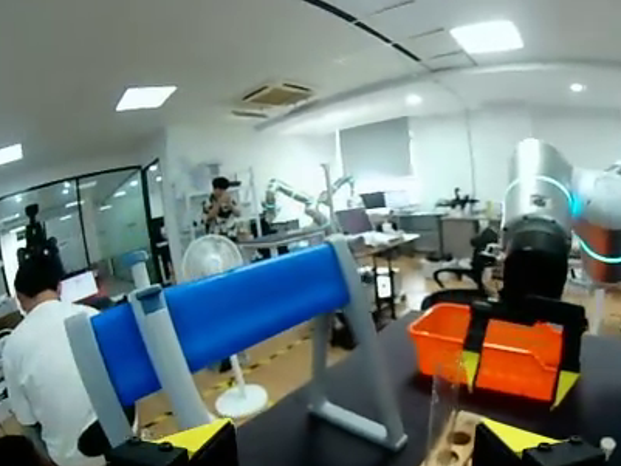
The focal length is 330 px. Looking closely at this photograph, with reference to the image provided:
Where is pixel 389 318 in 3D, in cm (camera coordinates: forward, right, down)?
(268.7, 67.4, 72.2)

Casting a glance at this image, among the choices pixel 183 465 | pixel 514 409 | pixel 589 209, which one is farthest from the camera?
pixel 514 409

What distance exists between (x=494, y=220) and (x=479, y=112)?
2059 mm

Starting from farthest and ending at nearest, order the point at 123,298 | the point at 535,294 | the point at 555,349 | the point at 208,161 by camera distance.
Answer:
the point at 208,161, the point at 123,298, the point at 555,349, the point at 535,294

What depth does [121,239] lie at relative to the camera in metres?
5.135

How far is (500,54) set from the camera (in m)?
2.797

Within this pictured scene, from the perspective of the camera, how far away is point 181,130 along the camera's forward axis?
15.094 ft

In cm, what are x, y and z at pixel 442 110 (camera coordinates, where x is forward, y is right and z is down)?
(493.3, 207.6, -213.9)

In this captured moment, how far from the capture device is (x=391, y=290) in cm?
273.7

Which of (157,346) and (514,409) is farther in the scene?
(514,409)

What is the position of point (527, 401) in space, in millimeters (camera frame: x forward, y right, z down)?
(374, 331, 246)

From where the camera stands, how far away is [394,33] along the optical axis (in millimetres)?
2592

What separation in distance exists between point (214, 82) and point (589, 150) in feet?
16.652

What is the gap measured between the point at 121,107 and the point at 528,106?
5497 mm

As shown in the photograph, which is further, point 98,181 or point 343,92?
point 98,181

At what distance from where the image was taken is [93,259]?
473.7 centimetres

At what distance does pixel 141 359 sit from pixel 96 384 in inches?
1.61

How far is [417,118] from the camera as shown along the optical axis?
17.584 feet

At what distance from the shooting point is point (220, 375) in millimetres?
2141

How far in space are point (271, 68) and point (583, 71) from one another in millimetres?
3435

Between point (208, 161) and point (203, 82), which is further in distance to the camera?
point (208, 161)

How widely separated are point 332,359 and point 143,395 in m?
2.093

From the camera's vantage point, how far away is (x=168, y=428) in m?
1.545
